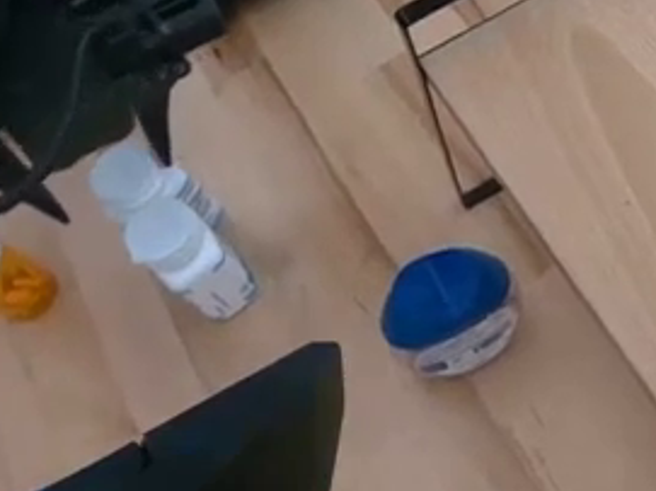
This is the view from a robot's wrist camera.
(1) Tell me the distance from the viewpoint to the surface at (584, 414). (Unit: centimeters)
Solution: 42.2 cm
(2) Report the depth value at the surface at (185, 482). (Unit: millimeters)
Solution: 70 mm
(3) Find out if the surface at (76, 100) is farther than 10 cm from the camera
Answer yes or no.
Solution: yes
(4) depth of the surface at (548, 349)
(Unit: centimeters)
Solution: 44.4 cm
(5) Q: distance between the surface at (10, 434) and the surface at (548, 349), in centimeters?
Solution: 33.6 cm
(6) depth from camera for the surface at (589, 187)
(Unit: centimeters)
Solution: 32.0 cm
